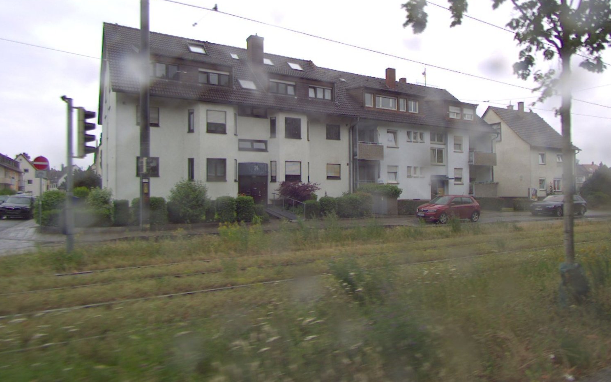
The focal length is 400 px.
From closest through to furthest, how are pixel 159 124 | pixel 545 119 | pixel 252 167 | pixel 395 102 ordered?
1. pixel 159 124
2. pixel 252 167
3. pixel 395 102
4. pixel 545 119

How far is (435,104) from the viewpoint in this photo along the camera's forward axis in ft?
118

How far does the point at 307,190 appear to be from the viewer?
83.6ft

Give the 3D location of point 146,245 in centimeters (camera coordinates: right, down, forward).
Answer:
(-388, 127, 994)

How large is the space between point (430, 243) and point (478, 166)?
103 feet

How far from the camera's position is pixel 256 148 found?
25.9m

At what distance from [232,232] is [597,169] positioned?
41455 mm

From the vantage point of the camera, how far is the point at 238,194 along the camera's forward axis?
20.3 meters

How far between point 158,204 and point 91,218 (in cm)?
278

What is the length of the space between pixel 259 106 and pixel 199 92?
4.81m

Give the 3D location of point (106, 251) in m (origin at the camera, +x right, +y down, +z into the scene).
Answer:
(-4.57, 1.33, 9.36)

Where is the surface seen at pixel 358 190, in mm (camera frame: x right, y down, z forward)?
(3184, -20, 24436)

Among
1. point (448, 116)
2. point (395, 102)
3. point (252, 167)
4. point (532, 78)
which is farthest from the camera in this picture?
point (448, 116)

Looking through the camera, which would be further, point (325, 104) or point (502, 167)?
point (502, 167)

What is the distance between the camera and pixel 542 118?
48166 millimetres

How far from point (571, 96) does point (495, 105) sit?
149 feet

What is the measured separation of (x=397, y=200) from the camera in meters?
25.7

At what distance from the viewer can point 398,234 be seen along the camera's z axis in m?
12.8

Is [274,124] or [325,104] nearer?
[274,124]

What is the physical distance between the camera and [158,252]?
31.0ft

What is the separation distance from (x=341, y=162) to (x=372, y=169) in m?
3.22

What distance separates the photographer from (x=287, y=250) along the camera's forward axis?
9.36 m

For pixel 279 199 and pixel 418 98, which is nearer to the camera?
pixel 279 199
